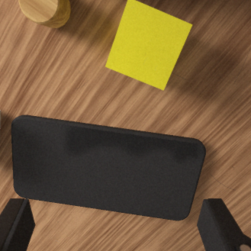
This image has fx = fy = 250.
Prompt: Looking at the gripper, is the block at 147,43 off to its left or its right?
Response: Right.

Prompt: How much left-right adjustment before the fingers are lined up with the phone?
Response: 0.009 m left.

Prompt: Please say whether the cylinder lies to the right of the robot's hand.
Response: No.

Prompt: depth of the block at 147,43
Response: 0.134 m.

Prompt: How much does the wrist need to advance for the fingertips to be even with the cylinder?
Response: 0.062 m.

